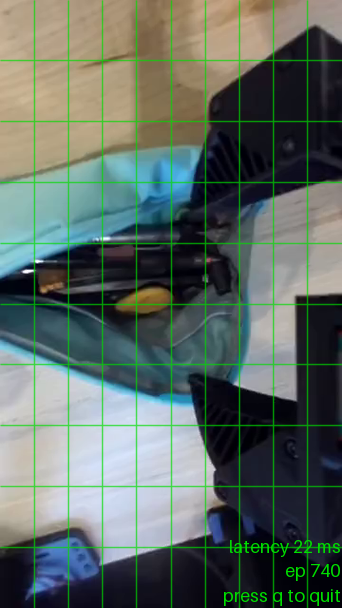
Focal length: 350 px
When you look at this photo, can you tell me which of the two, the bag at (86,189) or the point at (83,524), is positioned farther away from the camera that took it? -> point at (83,524)
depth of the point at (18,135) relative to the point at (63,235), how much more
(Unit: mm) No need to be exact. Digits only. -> 54
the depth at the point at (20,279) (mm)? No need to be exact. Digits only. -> 210
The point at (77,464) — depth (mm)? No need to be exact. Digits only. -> 325
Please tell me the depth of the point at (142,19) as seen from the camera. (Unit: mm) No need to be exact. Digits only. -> 199
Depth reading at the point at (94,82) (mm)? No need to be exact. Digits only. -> 208
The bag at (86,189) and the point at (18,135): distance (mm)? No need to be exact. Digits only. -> 73
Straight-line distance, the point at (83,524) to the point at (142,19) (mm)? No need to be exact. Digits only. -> 430
